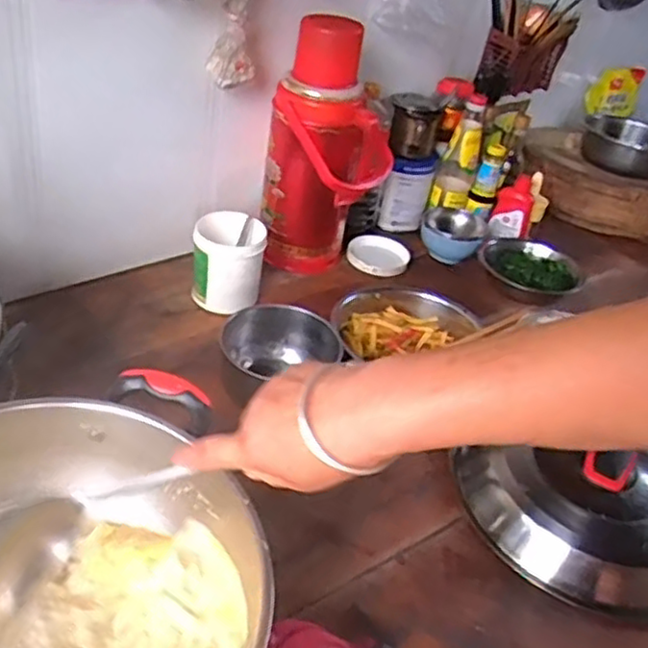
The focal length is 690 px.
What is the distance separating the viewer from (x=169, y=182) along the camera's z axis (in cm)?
112.9

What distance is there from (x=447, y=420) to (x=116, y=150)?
0.832 m

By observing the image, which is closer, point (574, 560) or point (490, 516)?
point (574, 560)

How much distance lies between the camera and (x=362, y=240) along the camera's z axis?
4.596ft

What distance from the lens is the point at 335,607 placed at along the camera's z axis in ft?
2.371

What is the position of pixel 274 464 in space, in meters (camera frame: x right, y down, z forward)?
(-0.030, 0.082, 0.407)

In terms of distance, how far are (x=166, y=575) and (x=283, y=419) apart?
26.0 cm

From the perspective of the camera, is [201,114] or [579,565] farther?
[201,114]

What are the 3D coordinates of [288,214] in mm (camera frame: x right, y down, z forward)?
(-63, -193, 1204)

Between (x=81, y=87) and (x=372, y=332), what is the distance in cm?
55.8

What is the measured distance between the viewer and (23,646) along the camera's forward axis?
0.514 meters

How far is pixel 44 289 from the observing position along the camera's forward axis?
1091 mm

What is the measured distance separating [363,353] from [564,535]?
1.262ft

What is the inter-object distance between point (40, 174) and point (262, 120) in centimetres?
38.4

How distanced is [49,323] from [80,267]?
0.386ft

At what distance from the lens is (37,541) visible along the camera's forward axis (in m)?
0.518

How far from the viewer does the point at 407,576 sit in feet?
2.528

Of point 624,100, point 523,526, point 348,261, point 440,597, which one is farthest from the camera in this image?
point 624,100

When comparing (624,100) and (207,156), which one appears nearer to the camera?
(207,156)

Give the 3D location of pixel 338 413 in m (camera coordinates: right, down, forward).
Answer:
(0.008, 0.050, 0.390)

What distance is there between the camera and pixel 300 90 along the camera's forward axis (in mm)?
1088

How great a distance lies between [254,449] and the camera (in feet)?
1.350

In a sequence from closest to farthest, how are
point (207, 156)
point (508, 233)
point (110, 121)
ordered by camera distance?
point (110, 121)
point (207, 156)
point (508, 233)
